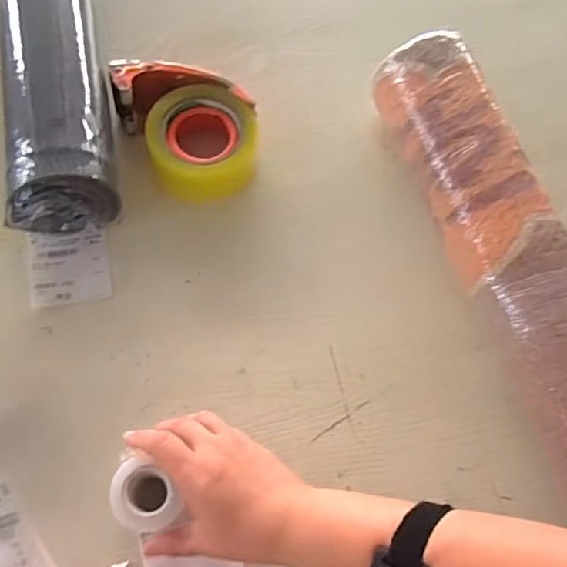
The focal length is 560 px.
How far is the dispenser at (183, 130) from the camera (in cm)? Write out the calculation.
Edge pixels: (117, 112), (257, 112)
True span ≈ 14.5 cm
Span in the image = 257 − 117 = 140 px
Distance = focal length × true span ÷ span in the image = 560 × 14.5 ÷ 140 = 58.0 cm
